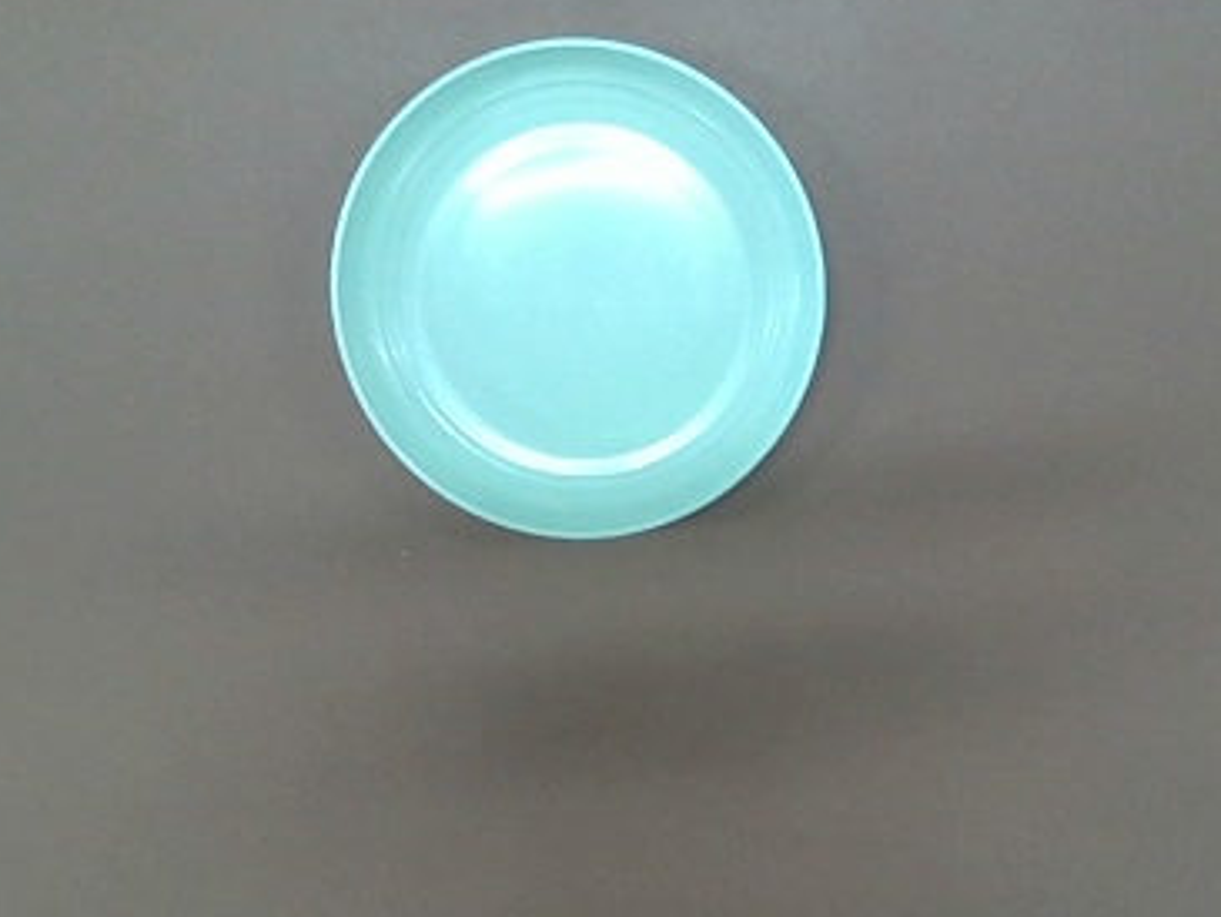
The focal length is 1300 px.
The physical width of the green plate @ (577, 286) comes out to 0.200 m.
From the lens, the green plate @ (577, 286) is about 0.535 m away.
